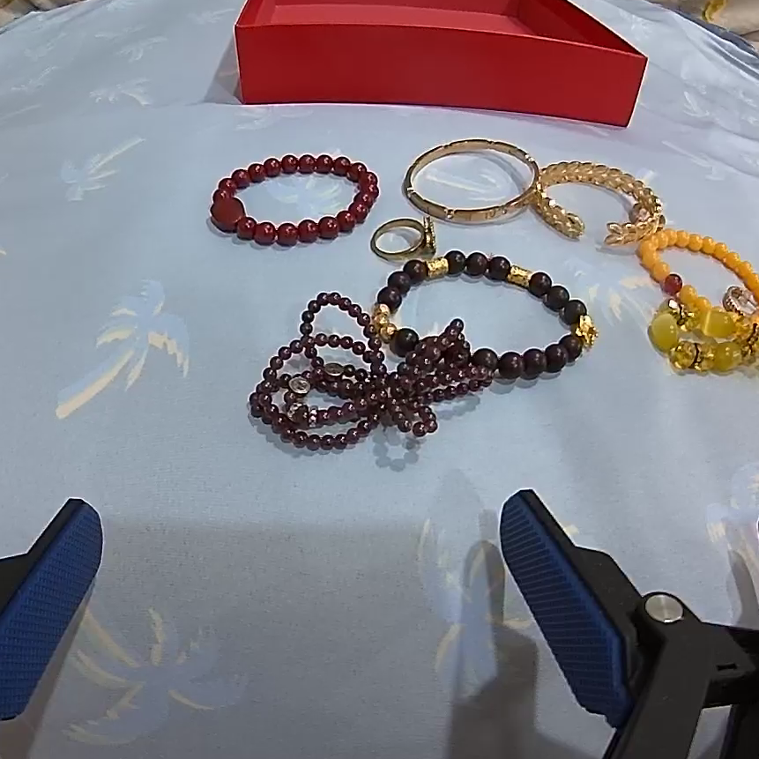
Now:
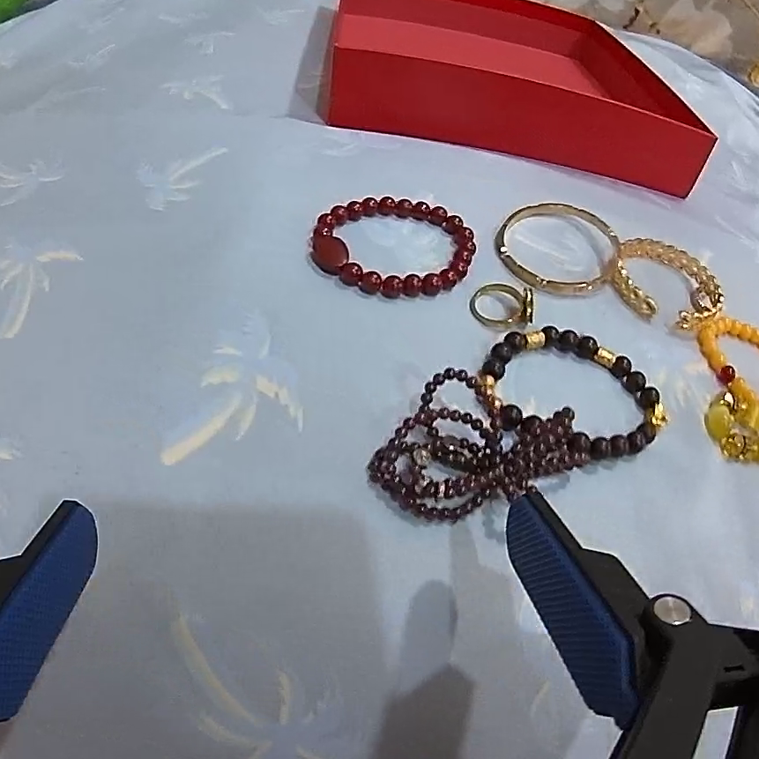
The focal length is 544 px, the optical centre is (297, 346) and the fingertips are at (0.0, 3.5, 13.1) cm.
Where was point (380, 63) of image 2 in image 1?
[283, 35]
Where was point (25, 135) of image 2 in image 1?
out of view
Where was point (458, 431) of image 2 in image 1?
[341, 357]
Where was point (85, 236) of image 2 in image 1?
[10, 233]
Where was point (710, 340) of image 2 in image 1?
[650, 253]
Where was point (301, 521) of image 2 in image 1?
[180, 459]
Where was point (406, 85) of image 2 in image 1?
[313, 53]
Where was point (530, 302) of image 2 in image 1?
[430, 230]
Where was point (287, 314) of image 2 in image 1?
[184, 274]
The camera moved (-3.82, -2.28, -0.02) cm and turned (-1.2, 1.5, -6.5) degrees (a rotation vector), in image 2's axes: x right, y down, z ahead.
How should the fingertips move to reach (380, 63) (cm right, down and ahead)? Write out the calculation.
Match in image 1: (283, 35)
Lens distortion: too large to triangulate
Estimated depth ≈ 24.3 cm
Right of the camera ≈ 4.2 cm
Down from the camera ≈ -14.1 cm
Offset = (right, down, depth) − fingertips = (4.2, -14.1, 24.3) − (0.0, 3.5, 13.1) = (4.2, -17.6, 11.2) cm
If I closed now, would that point be between the fingertips? no
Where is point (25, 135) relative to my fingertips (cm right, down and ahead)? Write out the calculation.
Match in image 1: out of view, so can't triangulate
Estimated depth ≈ 26.1 cm
Right of the camera ≈ -15.3 cm
Down from the camera ≈ -11.8 cm
Offset = (right, down, depth) − fingertips = (-15.3, -11.8, 26.1) − (0.0, 3.5, 13.1) = (-15.3, -15.3, 13.0) cm
If I closed now, would that point be between the fingertips? no
